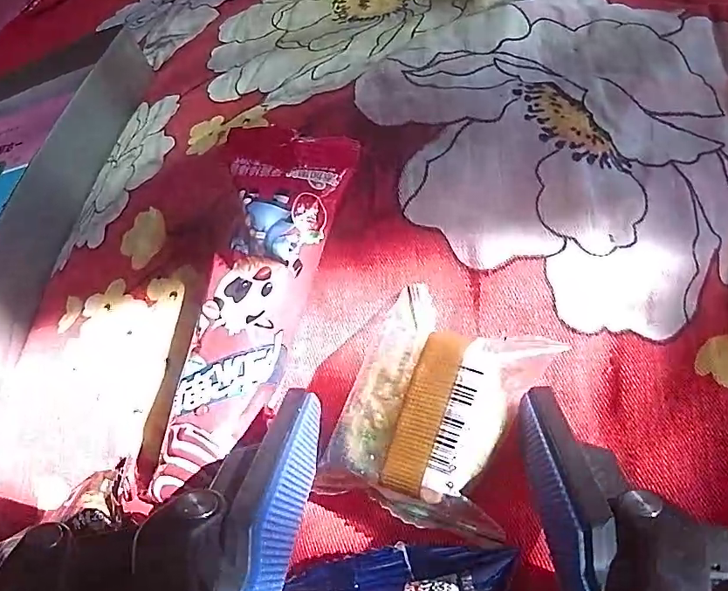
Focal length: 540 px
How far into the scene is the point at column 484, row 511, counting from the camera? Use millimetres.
About 105 mm from the camera.
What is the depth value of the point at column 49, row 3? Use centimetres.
Looks like 43.1 cm.
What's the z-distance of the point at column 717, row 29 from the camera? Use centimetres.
Somewhere near 13.1 cm.
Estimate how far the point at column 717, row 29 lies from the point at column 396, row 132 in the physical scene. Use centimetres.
approx 11.4 cm
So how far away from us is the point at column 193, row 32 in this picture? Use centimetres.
Depth: 27.1 cm.
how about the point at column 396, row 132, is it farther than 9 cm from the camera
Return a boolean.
True
